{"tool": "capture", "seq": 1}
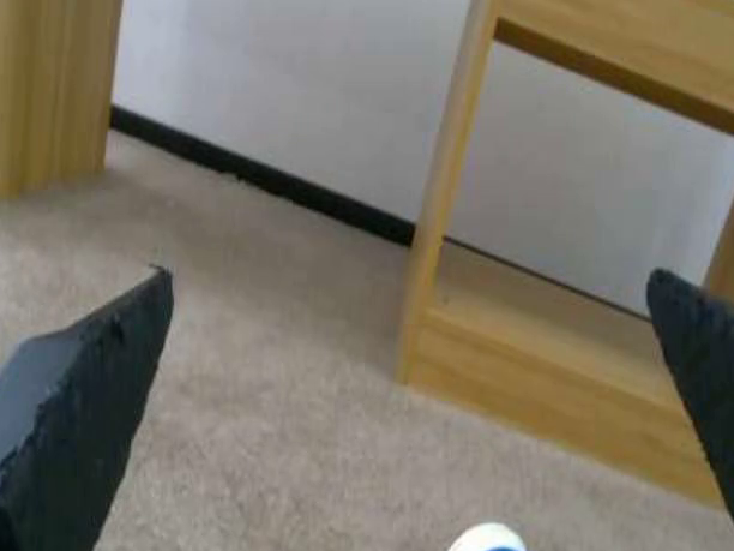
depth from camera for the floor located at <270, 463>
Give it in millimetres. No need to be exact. 634
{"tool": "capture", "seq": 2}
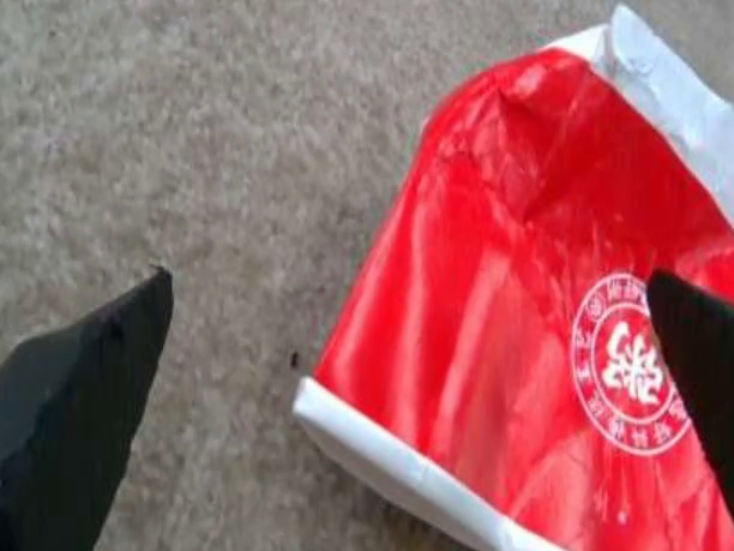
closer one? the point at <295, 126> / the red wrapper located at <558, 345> red wrapper located at <558, 345>
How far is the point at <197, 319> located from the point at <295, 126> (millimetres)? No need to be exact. 79
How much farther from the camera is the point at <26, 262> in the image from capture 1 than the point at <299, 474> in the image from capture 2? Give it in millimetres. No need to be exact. 679
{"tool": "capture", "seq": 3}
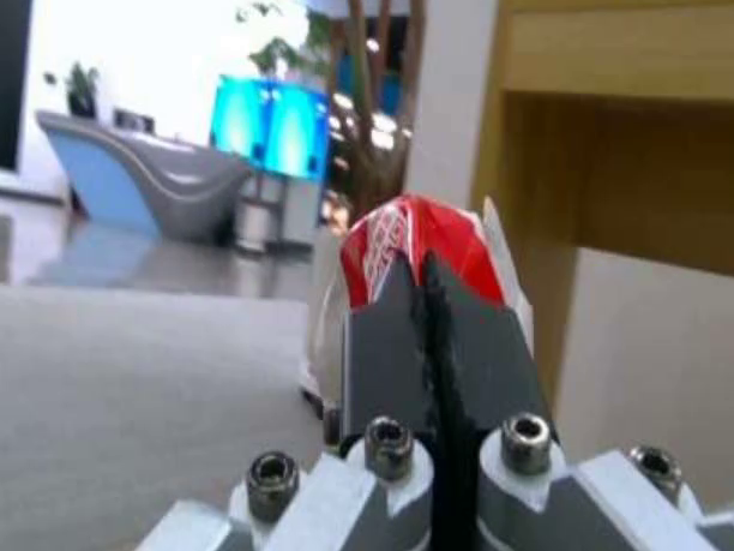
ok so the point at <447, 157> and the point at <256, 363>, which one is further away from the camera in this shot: point at <256, 363>
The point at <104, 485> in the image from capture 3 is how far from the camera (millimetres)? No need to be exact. 1378
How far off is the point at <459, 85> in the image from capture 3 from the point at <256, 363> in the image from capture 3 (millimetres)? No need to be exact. 1457
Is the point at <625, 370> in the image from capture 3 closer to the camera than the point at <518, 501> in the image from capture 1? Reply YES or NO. NO.
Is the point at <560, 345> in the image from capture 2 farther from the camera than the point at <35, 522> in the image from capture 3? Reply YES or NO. NO.
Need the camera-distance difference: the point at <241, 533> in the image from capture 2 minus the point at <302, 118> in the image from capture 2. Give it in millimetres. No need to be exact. -86
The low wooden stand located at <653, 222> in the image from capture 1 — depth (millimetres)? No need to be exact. 1410
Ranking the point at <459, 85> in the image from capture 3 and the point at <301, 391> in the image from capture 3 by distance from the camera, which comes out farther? point at <301, 391> in the image from capture 3
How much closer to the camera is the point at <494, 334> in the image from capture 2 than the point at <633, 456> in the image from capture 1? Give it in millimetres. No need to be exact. 703
